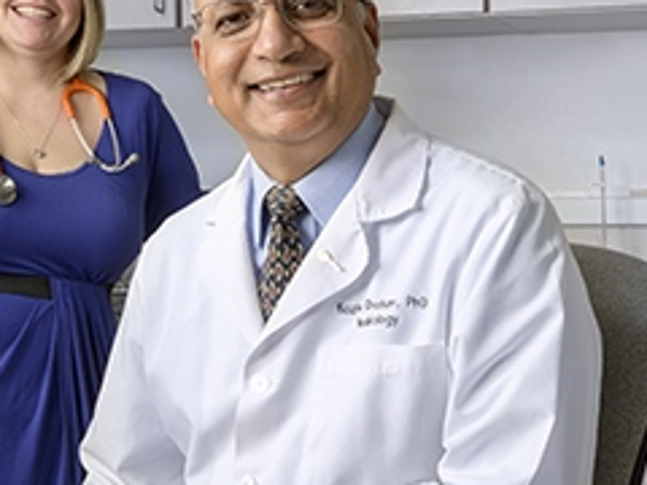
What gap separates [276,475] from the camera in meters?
1.30

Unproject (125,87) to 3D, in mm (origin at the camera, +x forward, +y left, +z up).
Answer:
(2036, 282, 221)

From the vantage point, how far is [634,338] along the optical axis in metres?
1.30

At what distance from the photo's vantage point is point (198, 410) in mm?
1395

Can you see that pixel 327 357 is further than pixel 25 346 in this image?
No

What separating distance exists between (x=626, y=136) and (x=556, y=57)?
0.21 metres

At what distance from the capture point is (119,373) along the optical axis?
4.81 feet

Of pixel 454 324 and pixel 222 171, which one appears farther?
pixel 222 171

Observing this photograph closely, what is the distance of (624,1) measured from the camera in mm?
2468

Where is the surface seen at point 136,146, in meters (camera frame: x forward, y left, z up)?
(2.01, 0.26, 0.13)

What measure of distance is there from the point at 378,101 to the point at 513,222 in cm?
27

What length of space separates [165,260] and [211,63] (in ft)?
0.73

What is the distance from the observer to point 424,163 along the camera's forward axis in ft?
4.51

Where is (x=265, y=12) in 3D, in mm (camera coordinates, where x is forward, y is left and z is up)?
(1343, 54, 218)

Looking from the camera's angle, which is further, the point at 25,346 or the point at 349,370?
the point at 25,346

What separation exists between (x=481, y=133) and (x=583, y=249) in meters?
1.49

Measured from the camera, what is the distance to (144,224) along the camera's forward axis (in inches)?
80.3

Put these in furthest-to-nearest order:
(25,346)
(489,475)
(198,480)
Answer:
(25,346) → (198,480) → (489,475)

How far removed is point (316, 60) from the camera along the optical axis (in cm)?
136

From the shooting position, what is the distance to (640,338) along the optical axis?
130 centimetres

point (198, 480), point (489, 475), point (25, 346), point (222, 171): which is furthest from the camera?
point (222, 171)

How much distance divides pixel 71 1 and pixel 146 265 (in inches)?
25.0

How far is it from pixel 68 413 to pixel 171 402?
54 centimetres
